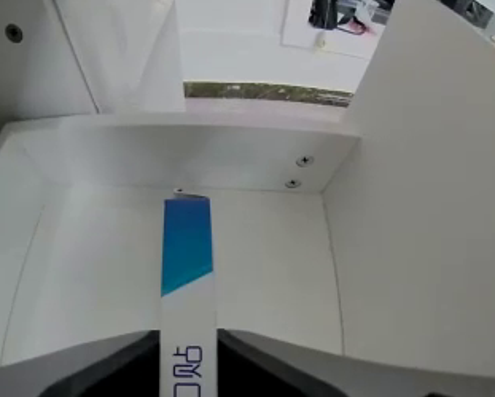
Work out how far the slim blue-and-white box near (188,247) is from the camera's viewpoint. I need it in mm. 101 millimetres
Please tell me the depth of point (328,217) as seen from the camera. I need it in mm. 237 millimetres
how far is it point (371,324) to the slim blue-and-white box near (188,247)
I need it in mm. 149 millimetres
